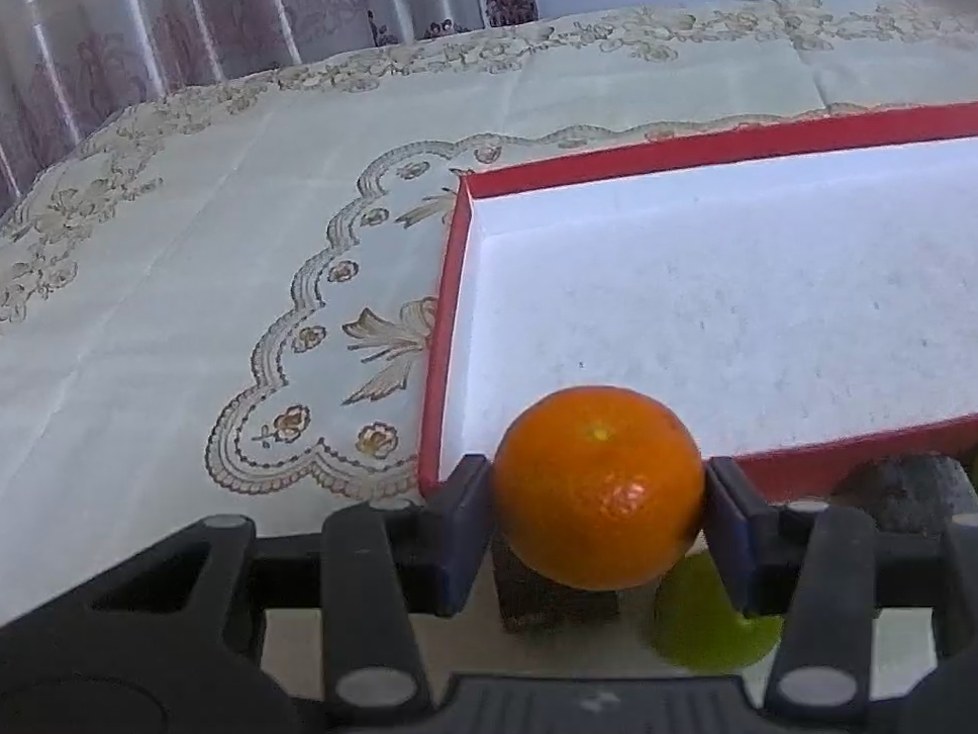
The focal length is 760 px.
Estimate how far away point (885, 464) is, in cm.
20.2
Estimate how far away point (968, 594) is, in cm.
7.2
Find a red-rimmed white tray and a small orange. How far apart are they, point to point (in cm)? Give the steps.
Red-rimmed white tray: pixel (836, 293), depth ≈ 30.0 cm
Small orange: pixel (595, 476), depth ≈ 12.9 cm
Gap in the image plane ≈ 10.3 cm
Depth gap = 30.0 - 12.9 = 17.1 cm
Distance = sqrt(gap in the image plane^2 + depth gap^2) = sqrt(10.3^2 + 17.1^2) = 20.0 cm
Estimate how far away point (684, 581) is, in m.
0.181
